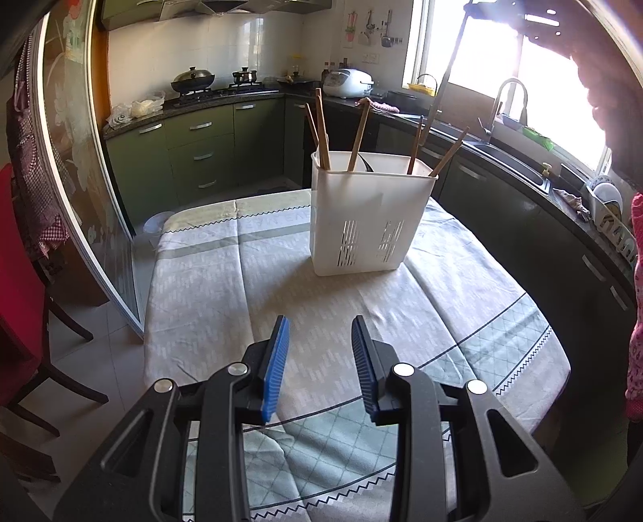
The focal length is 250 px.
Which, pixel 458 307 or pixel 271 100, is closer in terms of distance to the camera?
pixel 458 307

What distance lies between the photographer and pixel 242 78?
1411 millimetres

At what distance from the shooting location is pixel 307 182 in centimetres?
174.0

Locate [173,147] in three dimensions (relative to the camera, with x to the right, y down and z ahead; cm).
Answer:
(-93.4, -73.5, 125.4)

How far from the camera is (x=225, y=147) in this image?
1.50 metres

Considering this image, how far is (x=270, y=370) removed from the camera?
8.1 centimetres

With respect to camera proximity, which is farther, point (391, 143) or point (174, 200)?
point (174, 200)

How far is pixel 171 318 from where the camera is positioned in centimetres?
27.3

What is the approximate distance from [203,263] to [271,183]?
1736mm

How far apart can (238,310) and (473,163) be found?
92.4cm

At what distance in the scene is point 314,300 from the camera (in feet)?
1.03

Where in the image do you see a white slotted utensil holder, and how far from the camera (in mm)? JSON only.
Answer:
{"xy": [364, 225], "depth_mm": 287}

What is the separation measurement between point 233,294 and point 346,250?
15.8 centimetres

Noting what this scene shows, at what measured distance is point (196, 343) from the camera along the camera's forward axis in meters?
0.25

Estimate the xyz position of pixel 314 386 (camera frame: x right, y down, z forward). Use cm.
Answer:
(-0.6, 12.8, 23.5)

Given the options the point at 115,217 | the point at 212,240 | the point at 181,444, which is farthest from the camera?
the point at 115,217

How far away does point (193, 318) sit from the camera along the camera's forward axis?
27.7cm

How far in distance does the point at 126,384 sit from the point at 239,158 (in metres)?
1.59
